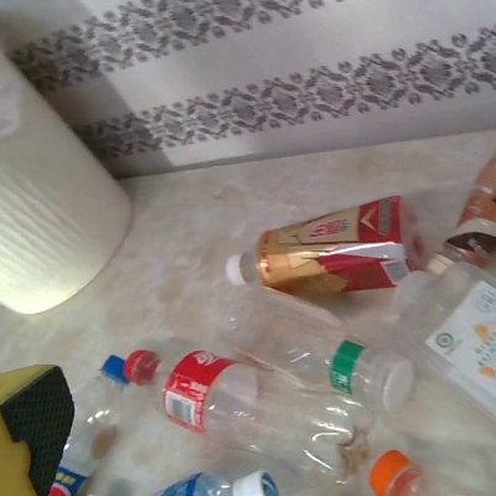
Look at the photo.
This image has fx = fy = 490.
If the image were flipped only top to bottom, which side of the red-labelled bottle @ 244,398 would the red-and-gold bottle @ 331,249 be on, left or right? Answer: right
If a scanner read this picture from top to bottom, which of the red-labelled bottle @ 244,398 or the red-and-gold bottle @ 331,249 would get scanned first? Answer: the red-and-gold bottle
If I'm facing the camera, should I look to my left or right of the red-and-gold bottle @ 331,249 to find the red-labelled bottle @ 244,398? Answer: right
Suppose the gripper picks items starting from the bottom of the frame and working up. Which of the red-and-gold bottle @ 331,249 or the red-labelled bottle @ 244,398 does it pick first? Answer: the red-labelled bottle
